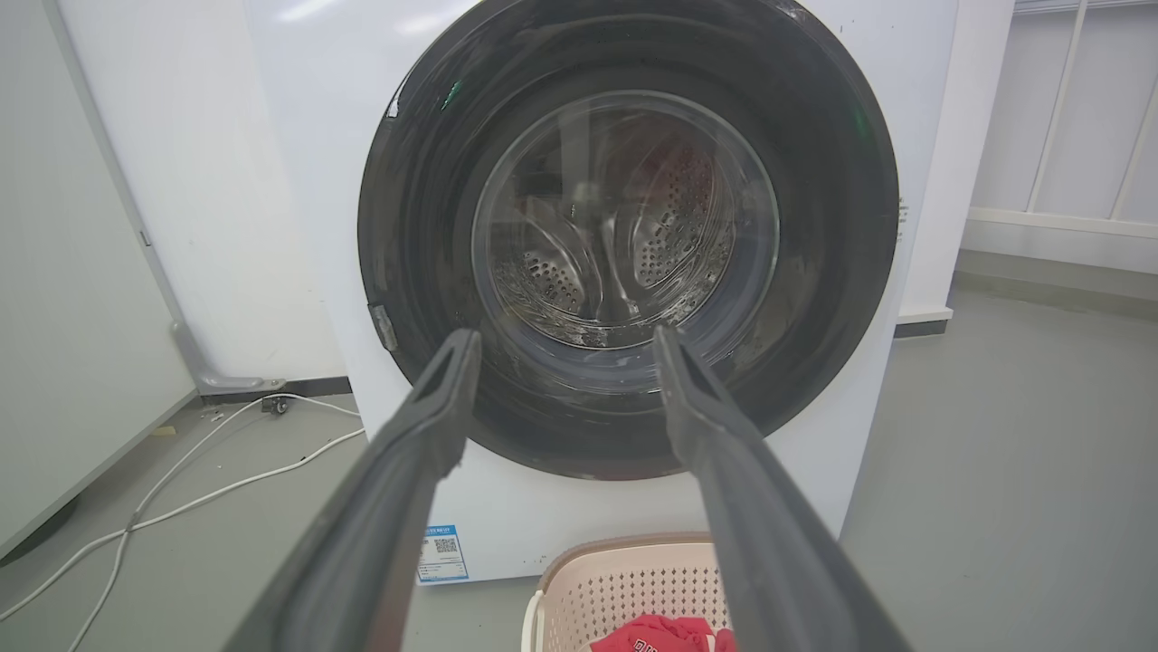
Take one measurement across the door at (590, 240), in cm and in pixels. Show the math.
Physical size ≈ 48.6 cm
Endpoints: (358, 240), (895, 240)
Apparent size = 895 − 358 = 537 px
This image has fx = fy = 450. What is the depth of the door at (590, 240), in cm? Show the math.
Distance from the camera = focal length × physical size ÷ apparent size = 450 × 48.6 ÷ 537 = 40.7 cm
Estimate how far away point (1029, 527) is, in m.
0.65
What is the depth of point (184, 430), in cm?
107.8
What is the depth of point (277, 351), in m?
1.11
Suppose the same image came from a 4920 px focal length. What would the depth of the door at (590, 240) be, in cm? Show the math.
Distance from the camera = focal length × physical size ÷ apparent size = 4920 × 48.6 ÷ 537 = 445.3 cm
